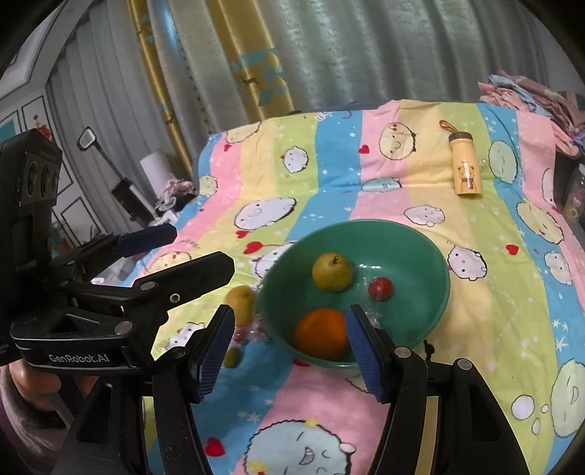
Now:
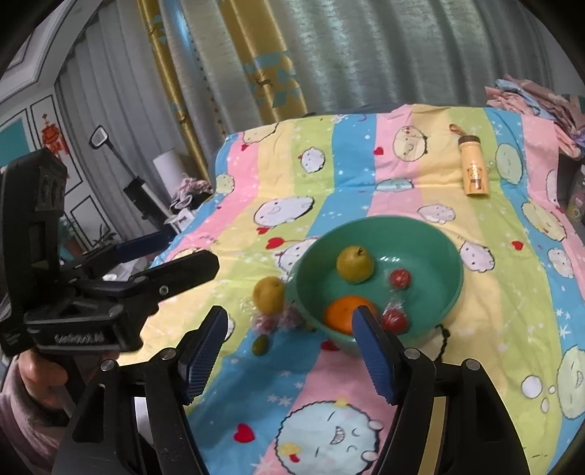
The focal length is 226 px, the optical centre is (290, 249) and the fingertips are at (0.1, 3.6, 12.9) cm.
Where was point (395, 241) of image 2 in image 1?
[377, 247]
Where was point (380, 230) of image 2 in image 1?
[361, 235]
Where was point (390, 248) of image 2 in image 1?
[371, 254]
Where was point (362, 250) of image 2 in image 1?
[338, 258]
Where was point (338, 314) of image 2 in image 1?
[308, 328]
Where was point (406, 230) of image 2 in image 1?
[388, 235]
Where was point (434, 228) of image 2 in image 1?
[419, 233]
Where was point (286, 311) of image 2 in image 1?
[256, 323]
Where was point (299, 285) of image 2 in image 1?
[268, 296]
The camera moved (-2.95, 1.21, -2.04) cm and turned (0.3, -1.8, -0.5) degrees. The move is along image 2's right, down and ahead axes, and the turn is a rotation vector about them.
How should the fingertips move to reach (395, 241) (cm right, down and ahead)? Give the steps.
Same point in image 1: (377, 247)
Lens distortion: too large to triangulate
Depth ≈ 31.4 cm
Right of the camera ≈ 15.8 cm
Down from the camera ≈ -1.2 cm
From the fingertips = (right, down, depth) - fingertips = (15.8, -1.2, 31.4) - (0.1, 3.6, 12.9) = (15.7, -4.8, 18.5) cm
Would closing now pinch that exact spot? no
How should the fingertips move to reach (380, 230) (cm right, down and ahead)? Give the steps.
Same point in image 1: (361, 235)
Lens distortion: too large to triangulate
Depth ≈ 32.1 cm
Right of the camera ≈ 13.6 cm
Down from the camera ≈ -3.0 cm
From the fingertips = (right, down, depth) - fingertips = (13.6, -3.0, 32.1) - (0.1, 3.6, 12.9) = (13.5, -6.6, 19.2) cm
Would closing now pinch that exact spot? no
